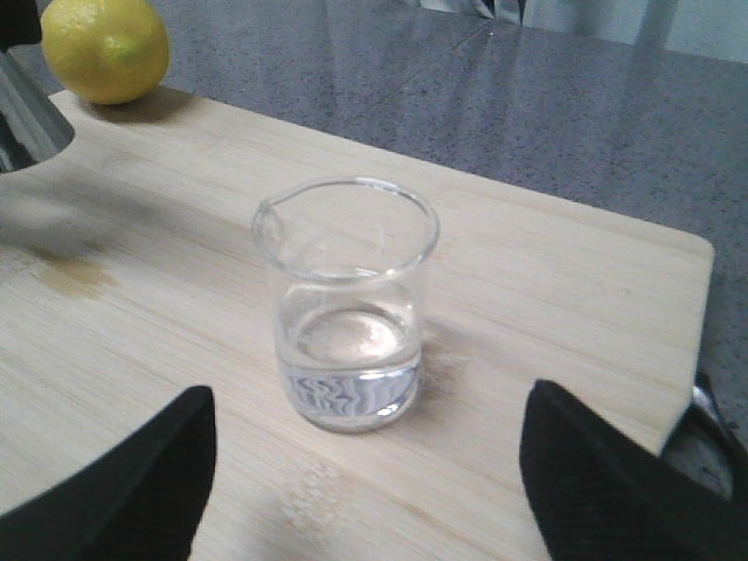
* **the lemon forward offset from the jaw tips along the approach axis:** 0.223 m
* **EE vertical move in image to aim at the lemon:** up
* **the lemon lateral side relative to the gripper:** left
